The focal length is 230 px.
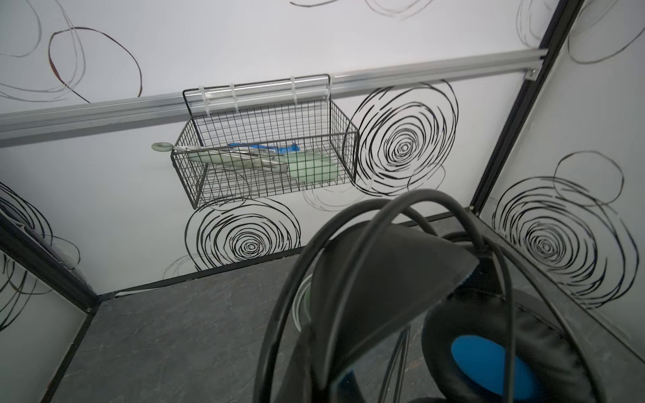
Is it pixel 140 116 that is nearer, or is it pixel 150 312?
pixel 140 116

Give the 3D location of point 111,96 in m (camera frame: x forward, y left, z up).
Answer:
(0.395, 0.368, 0.179)

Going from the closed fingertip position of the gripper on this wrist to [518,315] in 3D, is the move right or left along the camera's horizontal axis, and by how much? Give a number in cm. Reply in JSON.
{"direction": "right", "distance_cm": 12.9}

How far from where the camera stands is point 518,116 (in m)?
0.597

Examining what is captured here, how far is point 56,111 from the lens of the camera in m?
0.370

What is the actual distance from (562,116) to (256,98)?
69.9 cm

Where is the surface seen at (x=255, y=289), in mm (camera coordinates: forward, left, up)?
(581, 168, -203)

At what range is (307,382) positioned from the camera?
0.212ft

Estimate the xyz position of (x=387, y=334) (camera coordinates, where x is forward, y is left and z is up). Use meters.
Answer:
(0.063, -0.019, -0.034)

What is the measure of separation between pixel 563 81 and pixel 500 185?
283 millimetres

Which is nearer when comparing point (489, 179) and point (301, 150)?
point (301, 150)

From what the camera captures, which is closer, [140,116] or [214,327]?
[140,116]

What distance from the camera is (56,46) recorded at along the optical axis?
344mm

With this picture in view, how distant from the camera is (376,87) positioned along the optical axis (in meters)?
0.461

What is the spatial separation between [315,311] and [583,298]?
2.663 feet

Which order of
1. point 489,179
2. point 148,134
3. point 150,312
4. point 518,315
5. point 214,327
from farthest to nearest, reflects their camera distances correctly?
point 489,179 > point 150,312 > point 214,327 > point 148,134 > point 518,315

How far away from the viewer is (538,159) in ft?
1.941

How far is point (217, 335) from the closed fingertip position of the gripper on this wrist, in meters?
0.516

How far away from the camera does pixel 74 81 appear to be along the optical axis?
37.2 cm

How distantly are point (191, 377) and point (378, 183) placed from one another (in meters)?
0.604

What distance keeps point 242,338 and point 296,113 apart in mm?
467

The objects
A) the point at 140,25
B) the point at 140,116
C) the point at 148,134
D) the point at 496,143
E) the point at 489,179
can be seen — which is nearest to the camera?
the point at 140,25

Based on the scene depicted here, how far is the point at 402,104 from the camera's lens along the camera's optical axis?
0.533m

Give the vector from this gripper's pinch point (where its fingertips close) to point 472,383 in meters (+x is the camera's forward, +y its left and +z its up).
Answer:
(0.073, -0.114, -0.073)

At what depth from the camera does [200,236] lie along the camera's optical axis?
24.12 inches

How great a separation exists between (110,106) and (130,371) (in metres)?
0.480

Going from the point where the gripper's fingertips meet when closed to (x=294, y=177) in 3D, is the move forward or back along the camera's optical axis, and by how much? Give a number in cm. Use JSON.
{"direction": "forward", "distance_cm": 26.0}
